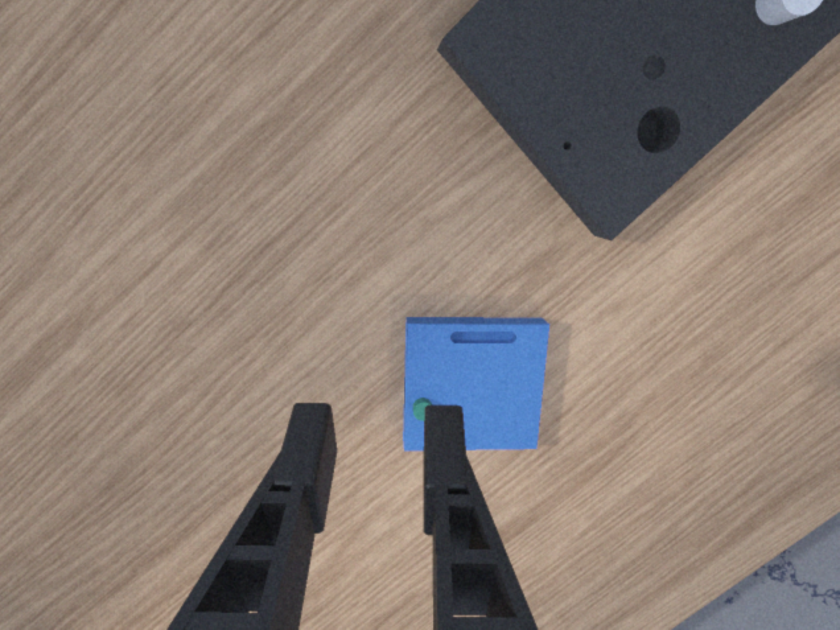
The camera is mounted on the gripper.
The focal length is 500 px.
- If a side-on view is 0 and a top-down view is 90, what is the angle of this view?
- 74°.
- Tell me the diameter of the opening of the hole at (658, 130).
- 2.7 cm.
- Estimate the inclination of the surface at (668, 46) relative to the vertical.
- 90°.
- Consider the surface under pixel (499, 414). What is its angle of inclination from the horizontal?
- 0°.
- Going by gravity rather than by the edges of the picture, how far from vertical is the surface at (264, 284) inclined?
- 90°.
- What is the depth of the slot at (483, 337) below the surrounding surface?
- 0.7 cm.
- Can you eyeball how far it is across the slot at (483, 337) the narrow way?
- 0.9 cm.
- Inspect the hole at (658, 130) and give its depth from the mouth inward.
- 2.7 cm.
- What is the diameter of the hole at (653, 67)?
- 1.4 cm.
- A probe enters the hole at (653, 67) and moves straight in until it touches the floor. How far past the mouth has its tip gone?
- 0.4 cm.
